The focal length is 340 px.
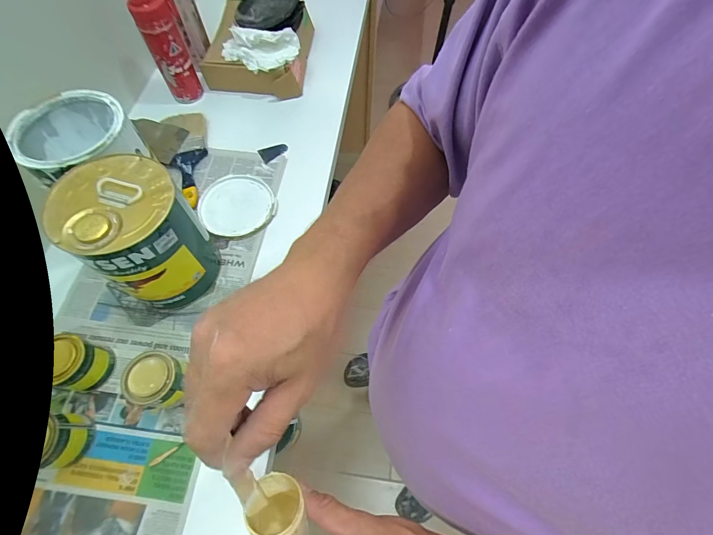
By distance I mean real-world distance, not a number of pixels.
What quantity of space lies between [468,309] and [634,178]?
0.417 ft

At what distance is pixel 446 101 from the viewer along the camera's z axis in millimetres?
272

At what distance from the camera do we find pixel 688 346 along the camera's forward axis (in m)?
0.136

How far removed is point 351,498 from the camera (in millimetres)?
1092

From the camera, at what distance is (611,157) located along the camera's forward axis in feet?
0.488

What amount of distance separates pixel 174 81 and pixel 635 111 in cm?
86.1

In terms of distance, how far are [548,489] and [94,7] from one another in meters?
0.963

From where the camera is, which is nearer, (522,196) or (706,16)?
(706,16)

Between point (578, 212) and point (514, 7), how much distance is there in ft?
0.400

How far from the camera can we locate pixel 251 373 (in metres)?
0.188

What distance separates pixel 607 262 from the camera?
0.157m

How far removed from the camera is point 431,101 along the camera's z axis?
292 mm

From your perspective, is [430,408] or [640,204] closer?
[640,204]

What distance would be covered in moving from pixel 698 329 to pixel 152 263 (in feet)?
1.752

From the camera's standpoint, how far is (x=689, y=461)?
135 millimetres

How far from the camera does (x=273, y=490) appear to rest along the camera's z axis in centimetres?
26.5

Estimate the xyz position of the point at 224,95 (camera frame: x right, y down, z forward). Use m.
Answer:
(-0.310, -0.402, 0.808)

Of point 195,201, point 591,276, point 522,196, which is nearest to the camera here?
point 591,276

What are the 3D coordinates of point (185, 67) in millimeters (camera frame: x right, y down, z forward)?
(-362, -422, 729)

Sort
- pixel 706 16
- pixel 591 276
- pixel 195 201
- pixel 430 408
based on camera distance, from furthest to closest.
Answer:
pixel 195 201
pixel 430 408
pixel 591 276
pixel 706 16

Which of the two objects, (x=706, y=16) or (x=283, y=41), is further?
(x=283, y=41)

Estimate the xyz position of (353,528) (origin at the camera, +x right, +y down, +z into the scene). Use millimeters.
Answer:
(-2, 197, 259)

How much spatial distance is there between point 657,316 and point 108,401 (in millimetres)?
657
